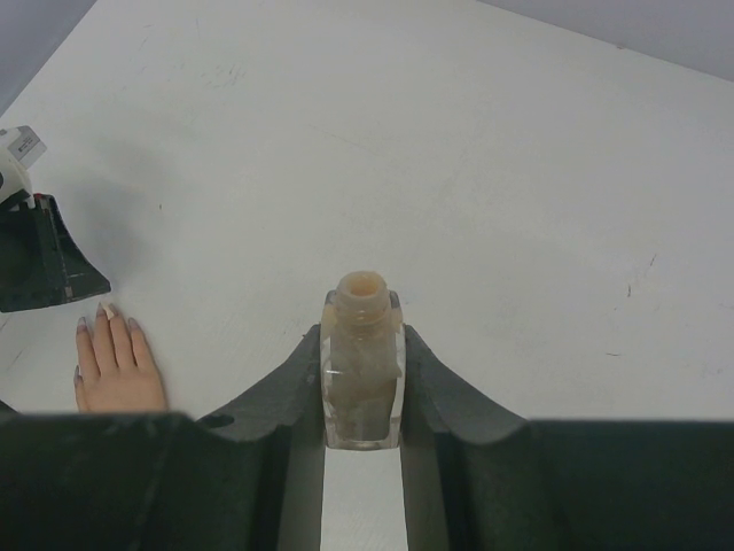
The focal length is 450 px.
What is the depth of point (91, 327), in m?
0.498
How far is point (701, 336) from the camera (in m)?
0.427
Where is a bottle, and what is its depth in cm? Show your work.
Position in the image: (362, 333)
Endpoints: (363, 271), (363, 449)
Size in the image = 449 - 271 = 178 px
Physical size ≈ 4.6 cm
Depth = focal length · physical size / size in the image = 450 · 4.6 / 178 = 11.6 cm
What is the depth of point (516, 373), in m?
0.436
